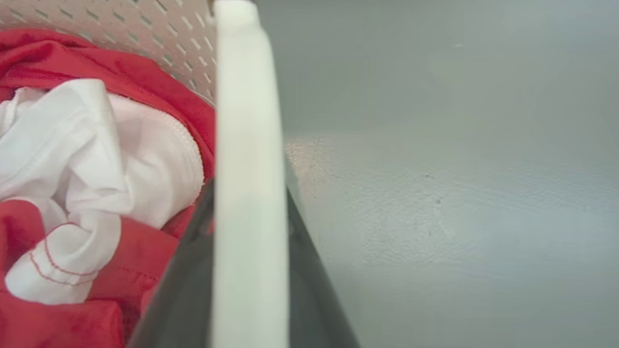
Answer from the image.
Compute the norm of the vector from the surface at x=589, y=18 to the surface at x=484, y=335. A rough figure will do. Answer in a sentence.
=> That's roughly 173 millimeters.
Let me know the depth of the surface at x=451, y=188. A rough figure will do. Tell me briefly.
=> Close to 212 millimeters.
Say the depth of the surface at x=484, y=335. A rough figure will do. Tell me briefly.
=> Looks like 198 millimeters.
What depth does the camera see the surface at x=136, y=97 at? A rough figure will do. Tell me briefly.
=> 162 millimeters or so.
How far is the surface at x=407, y=74 from me, looking through this camera? A rough figure will do. Answer in a sentence.
=> Its depth is about 224 millimeters.
Camera distance of the surface at x=428, y=82? A rough figure will do. Answer in a sentence.
=> It's about 222 millimeters away.
From where this photo was taken, how far away is the surface at x=545, y=301? A rough figure will do. Tell me briefly.
=> Around 200 millimeters.
Compute the norm of the vector from the surface at x=407, y=74 to the surface at x=136, y=97. A rough figure will do. Tell me briefly.
=> Estimated: 142 millimeters.
